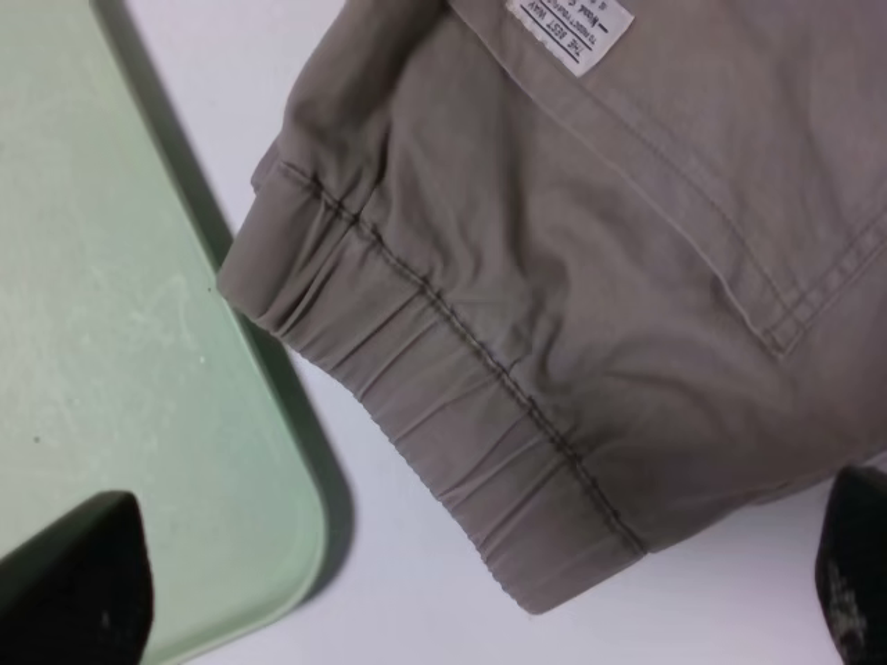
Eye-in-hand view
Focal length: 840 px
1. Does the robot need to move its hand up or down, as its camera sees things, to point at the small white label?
Up.
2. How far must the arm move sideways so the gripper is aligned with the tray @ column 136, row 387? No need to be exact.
Left: 109 millimetres.
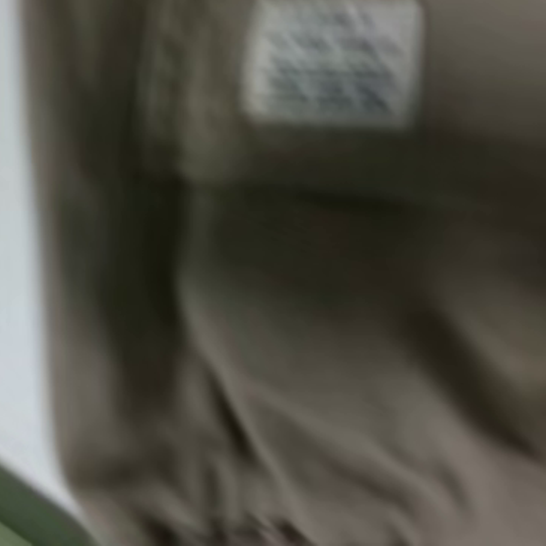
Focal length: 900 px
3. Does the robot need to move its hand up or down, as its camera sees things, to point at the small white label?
Up.
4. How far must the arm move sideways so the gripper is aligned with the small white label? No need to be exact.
Right: 16 millimetres.
